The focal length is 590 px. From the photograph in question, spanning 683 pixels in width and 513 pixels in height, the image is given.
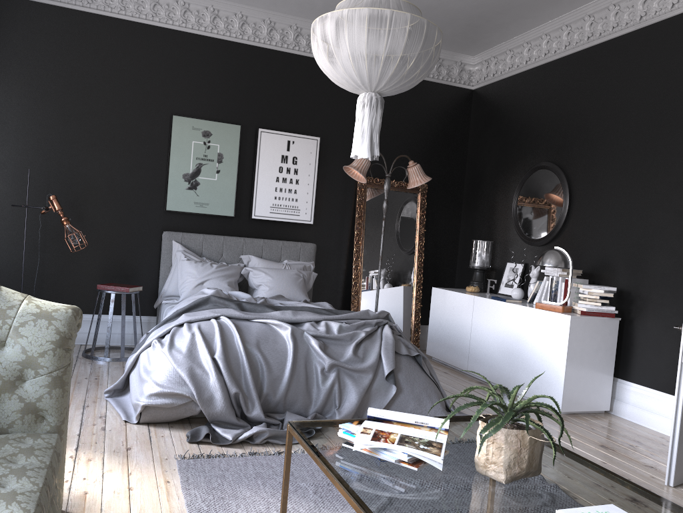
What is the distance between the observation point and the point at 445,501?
73.6 inches

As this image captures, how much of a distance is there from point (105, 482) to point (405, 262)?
5.15 m

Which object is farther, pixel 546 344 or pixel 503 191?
pixel 503 191

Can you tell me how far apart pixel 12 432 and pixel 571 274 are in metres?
4.54

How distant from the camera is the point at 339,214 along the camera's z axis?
7387 millimetres

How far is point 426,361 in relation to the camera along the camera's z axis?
4.95m

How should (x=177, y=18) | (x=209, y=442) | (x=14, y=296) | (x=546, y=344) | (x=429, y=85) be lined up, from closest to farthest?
1. (x=14, y=296)
2. (x=209, y=442)
3. (x=546, y=344)
4. (x=177, y=18)
5. (x=429, y=85)

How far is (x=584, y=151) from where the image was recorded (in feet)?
19.6

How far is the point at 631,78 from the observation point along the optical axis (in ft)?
17.9

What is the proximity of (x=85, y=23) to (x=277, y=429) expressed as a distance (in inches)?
189

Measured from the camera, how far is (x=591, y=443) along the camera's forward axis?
4443 millimetres

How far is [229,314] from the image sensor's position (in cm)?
458

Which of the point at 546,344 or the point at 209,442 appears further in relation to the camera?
the point at 546,344

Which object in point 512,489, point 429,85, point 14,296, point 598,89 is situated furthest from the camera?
point 429,85

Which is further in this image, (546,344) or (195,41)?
(195,41)

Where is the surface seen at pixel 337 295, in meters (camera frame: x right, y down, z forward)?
(-0.05, 0.34, 7.46)

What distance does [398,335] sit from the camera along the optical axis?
5.01 meters

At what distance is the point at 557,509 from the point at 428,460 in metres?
0.43

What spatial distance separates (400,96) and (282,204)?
2108 millimetres

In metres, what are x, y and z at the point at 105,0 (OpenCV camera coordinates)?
(-2.49, -2.81, 6.22)

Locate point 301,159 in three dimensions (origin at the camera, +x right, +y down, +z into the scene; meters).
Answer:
(-0.48, -1.30, 7.11)

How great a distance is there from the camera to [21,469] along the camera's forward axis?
2.11 meters

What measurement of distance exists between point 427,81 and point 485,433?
21.0 feet
